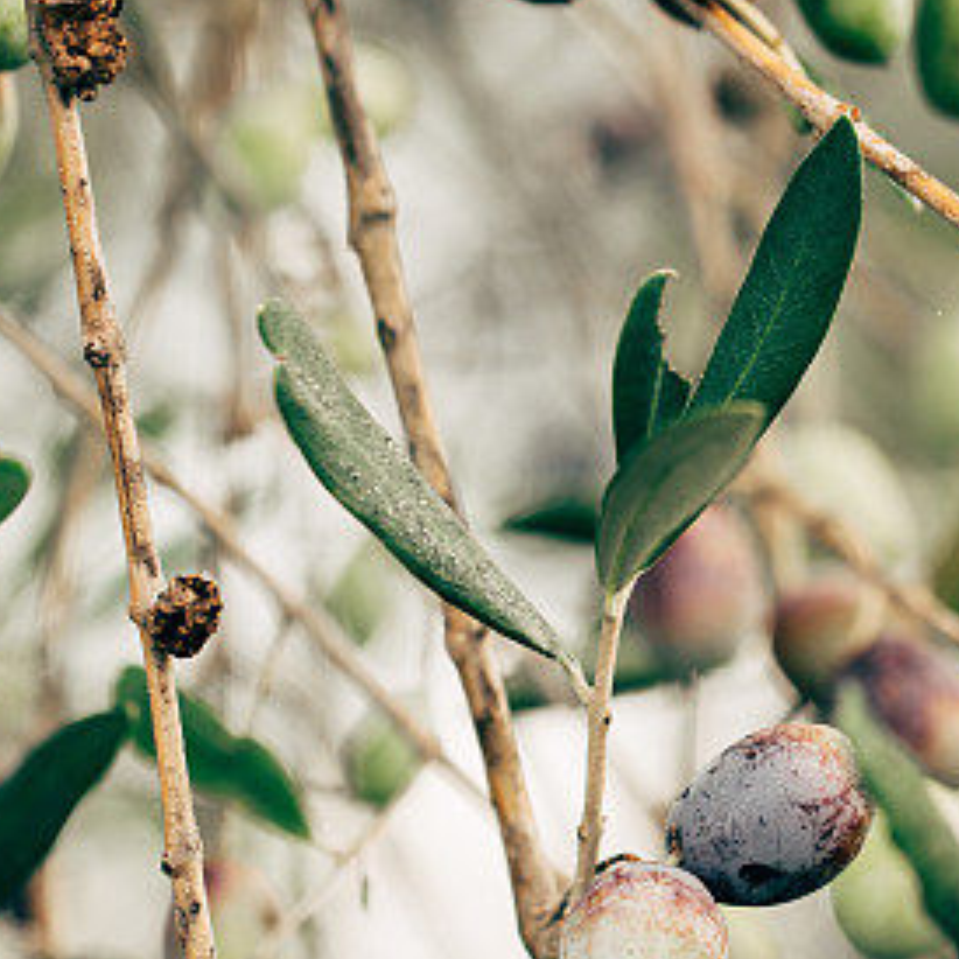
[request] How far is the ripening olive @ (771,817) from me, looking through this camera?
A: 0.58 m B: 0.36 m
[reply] B
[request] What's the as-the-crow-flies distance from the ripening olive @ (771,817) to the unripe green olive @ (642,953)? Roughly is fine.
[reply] 0.03 m
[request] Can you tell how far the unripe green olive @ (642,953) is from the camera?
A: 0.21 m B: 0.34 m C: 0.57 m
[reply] B
